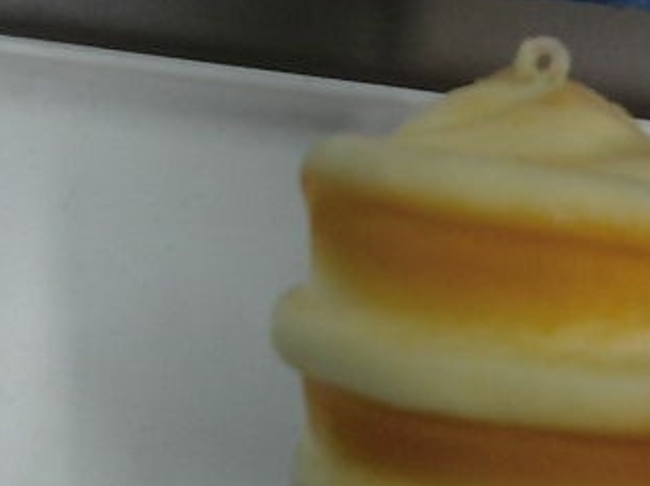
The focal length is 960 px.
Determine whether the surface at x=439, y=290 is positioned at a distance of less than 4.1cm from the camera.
No.
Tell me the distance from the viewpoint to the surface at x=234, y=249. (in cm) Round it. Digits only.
22
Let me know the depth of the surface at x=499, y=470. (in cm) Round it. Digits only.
10
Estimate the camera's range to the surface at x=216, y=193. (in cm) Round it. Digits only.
21
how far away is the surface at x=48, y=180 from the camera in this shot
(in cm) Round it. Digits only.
22
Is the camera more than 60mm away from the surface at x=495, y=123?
Yes.
